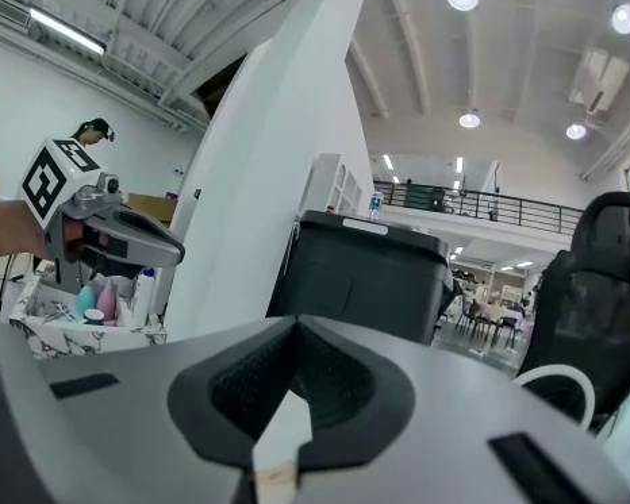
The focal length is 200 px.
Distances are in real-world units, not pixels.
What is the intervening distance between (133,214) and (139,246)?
0.062 metres

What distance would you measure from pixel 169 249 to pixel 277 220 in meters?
0.423

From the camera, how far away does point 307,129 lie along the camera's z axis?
1.917ft

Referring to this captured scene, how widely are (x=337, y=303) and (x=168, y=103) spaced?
12.157ft

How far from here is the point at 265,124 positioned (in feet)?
1.475

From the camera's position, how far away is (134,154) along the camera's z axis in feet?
8.105

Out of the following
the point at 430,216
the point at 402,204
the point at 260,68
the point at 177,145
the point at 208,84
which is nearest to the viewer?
the point at 260,68

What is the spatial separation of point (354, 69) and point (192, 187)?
464.0cm

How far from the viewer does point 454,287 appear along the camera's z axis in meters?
1.126

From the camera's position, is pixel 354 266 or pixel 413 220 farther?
pixel 413 220

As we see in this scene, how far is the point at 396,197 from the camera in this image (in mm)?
5745

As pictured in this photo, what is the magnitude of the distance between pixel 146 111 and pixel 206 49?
7.048 feet

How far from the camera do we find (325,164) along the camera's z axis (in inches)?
79.45

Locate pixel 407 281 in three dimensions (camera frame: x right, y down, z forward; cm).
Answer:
(26.5, 9.0, 57.2)

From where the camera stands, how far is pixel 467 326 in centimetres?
417.5

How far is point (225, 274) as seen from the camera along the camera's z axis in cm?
49.6

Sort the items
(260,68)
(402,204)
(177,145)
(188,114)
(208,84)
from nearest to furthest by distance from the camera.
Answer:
(260,68) → (208,84) → (188,114) → (177,145) → (402,204)

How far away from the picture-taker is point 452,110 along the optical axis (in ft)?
12.688

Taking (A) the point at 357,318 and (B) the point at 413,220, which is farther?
(B) the point at 413,220

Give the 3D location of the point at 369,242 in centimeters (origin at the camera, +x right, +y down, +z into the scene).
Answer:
(16.6, -2.6, 61.5)

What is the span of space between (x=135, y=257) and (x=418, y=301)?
24.93 inches

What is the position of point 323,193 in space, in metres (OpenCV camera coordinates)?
(0.095, -0.584, 2.002)
